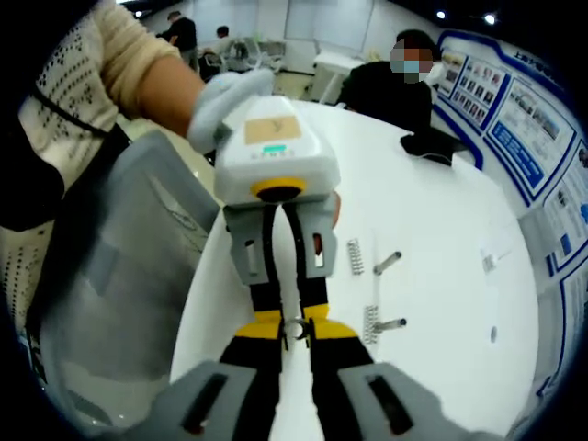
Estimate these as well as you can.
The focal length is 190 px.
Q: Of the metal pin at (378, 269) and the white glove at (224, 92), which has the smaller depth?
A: The white glove
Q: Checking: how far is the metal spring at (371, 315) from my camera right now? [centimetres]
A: 22.7 cm
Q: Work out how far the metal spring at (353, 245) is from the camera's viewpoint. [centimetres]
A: 27.6 cm
